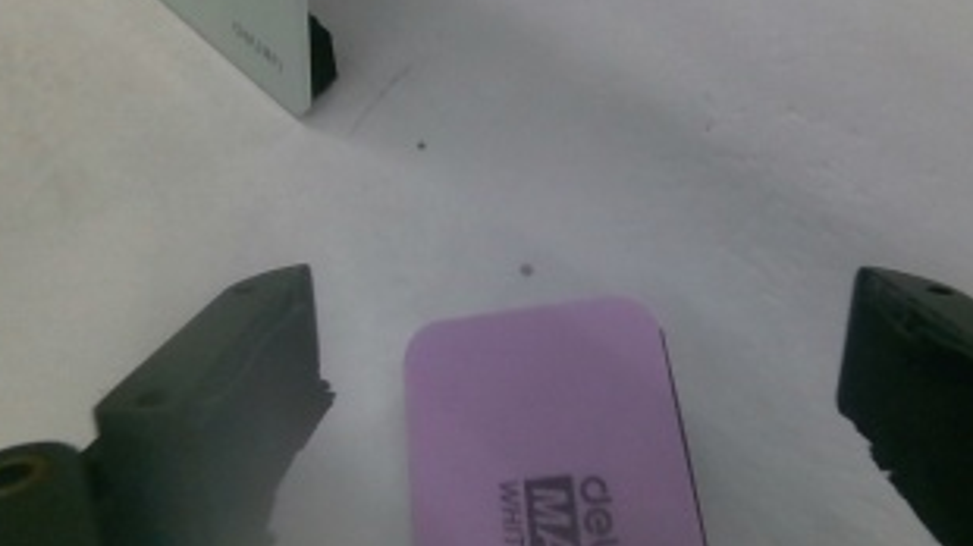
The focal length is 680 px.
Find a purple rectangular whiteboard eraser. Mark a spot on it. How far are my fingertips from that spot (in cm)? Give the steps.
Where the fingertips would meet: pixel (570, 296), depth ≈ 11.2 cm
Purple rectangular whiteboard eraser: pixel (560, 472), depth ≈ 12.0 cm
Ahead = object depth - fingertip depth = 12.0 - 11.2 = 0.8 cm
Right of the fingertips ≈ -0.1 cm
Down from the fingertips ≈ 3.1 cm
Total distance = √(ahead² + right² + down²) = √(0.8² + (-0.1)² + 3.1²) = 3.2 cm
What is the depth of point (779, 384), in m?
0.152
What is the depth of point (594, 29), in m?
0.197
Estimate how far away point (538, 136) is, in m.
0.183
